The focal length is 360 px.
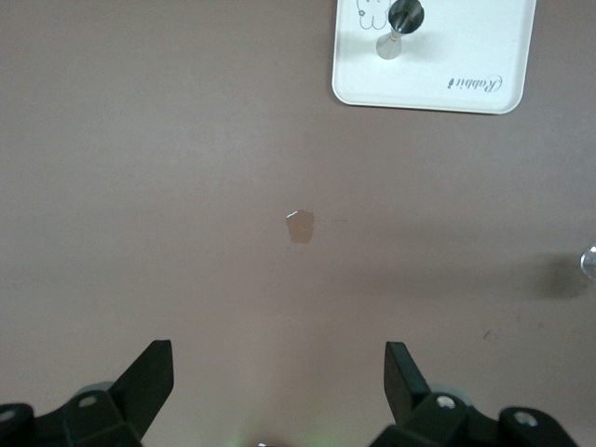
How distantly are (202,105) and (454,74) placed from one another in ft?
1.377

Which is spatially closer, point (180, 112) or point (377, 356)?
point (180, 112)

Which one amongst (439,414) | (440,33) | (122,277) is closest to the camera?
(439,414)

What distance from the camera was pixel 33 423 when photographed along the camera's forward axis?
0.333 ft

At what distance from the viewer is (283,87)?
59.7 centimetres

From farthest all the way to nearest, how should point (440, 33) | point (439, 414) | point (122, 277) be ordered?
point (122, 277), point (440, 33), point (439, 414)

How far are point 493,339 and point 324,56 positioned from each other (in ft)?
1.895

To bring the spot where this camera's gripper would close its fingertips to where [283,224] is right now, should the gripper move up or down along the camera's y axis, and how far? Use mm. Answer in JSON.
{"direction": "up", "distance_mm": 67}

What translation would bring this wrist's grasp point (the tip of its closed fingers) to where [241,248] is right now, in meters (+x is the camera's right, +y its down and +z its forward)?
(-0.094, -0.026, 0.474)

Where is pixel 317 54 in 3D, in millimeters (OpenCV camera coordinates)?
(26, -283, 588)

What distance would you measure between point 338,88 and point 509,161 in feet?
1.029

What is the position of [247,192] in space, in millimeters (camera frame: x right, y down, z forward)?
(-93, -61, 624)

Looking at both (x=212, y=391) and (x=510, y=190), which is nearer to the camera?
(x=510, y=190)

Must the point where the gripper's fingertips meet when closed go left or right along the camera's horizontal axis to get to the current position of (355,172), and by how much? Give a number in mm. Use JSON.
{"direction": "right", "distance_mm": 103}

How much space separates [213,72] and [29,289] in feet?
1.700

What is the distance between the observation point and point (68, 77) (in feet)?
1.982

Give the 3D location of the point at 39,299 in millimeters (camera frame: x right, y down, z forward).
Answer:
(-483, 133, 661)

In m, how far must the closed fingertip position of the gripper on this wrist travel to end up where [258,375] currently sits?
0.556

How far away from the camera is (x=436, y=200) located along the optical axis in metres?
0.618

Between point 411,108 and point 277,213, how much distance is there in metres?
0.284

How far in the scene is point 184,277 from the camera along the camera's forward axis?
64.8 cm

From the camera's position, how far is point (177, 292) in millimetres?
653

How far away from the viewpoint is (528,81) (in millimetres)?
585

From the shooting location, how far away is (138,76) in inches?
23.63

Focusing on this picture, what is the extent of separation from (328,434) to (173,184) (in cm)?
54.7

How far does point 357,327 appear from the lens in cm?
65.4

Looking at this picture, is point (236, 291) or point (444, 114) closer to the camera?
point (444, 114)
